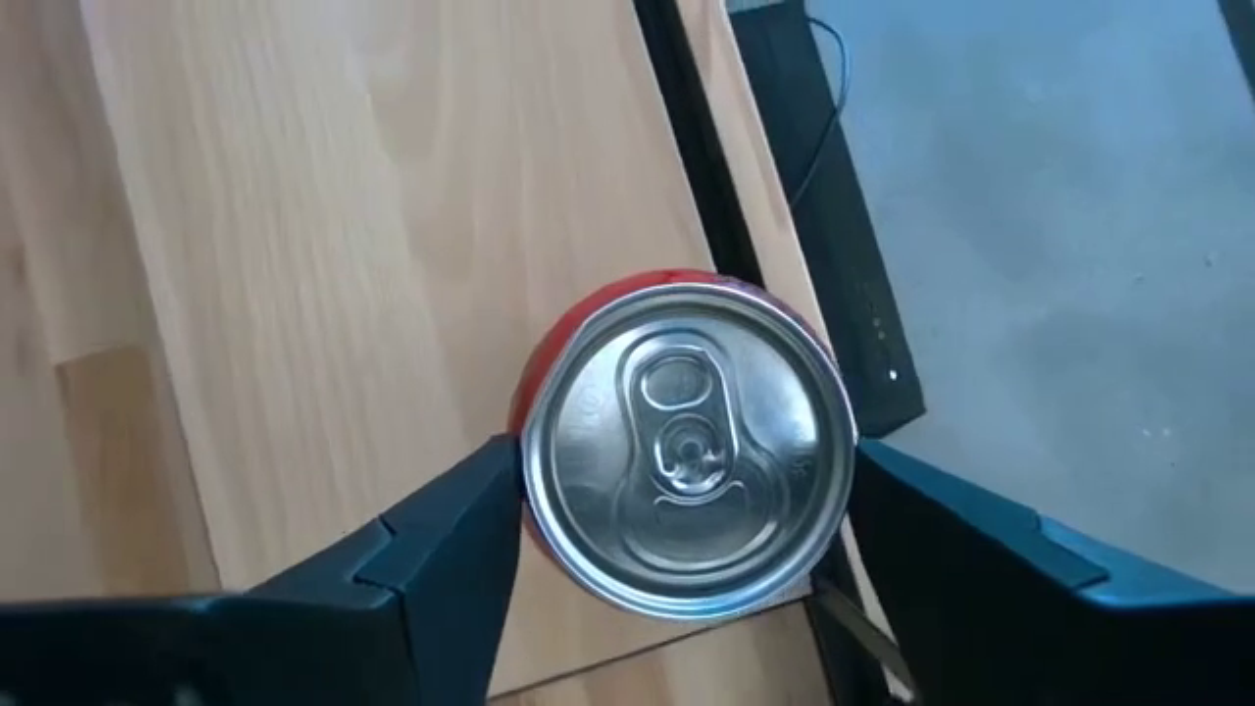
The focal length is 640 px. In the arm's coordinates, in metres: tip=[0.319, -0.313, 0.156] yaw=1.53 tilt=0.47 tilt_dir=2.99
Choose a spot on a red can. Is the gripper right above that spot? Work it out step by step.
Red can: at (685, 461)
Where the gripper would land: (700, 463)
Offset right in the image ~ -0.004 m
Offset up in the image ~ 0.001 m
Image right, in the arm's axes = (cos(yaw), sin(yaw)) = (cos(1.53), sin(1.53)) = (0.041, 0.999)
Image up, in the arm's axes = (-sin(yaw), cos(yaw)) = (-0.999, 0.041)
Move = offset right * image right + offset up * image up = -0.004 * (0.041, 0.999) + 0.001 * (-0.999, 0.041) = (-0.001, -0.004) m
New position = tip + move = (0.319, -0.313) + (-0.001, -0.004) = (0.318, -0.317) m
Length of the move = sqrt((-0.001)**2 + (-0.004)**2) = 0.004 m
Lined up (within 0.02 m)? 0.004 < 0.02, so yes
